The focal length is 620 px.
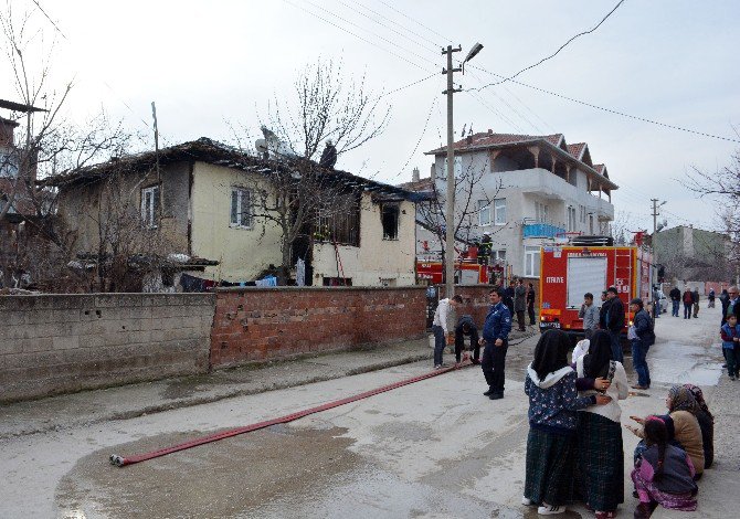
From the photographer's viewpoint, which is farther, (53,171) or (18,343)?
(53,171)

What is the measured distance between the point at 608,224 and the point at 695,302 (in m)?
27.5

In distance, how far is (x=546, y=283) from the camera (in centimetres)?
1698

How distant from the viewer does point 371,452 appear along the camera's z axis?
273 inches

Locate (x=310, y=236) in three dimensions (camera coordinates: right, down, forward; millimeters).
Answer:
(-1854, -710, 19484)

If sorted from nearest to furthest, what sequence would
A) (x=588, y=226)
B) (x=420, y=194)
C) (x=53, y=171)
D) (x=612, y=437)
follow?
(x=612, y=437) → (x=53, y=171) → (x=420, y=194) → (x=588, y=226)

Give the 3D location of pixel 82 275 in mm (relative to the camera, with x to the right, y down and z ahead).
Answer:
(-5911, 329, 12758)

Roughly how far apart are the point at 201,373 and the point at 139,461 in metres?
4.95

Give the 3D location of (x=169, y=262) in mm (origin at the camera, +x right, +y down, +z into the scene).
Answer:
(-4689, 65, 14523)

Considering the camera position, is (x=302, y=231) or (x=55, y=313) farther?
(x=302, y=231)

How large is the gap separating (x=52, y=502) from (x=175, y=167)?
13.7 meters

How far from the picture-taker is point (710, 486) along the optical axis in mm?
5617

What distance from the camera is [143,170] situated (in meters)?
18.5

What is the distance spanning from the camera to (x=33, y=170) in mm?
13727

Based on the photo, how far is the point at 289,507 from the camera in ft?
17.0

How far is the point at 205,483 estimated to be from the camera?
5.76 metres

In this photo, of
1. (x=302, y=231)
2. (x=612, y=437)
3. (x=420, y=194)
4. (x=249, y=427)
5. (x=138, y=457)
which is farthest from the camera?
(x=420, y=194)

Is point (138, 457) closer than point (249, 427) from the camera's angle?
Yes

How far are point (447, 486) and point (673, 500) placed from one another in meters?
1.91

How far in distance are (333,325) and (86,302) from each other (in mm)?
6237

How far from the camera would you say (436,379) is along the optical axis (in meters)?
12.2

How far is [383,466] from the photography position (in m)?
6.39

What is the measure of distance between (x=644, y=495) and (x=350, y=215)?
1750cm
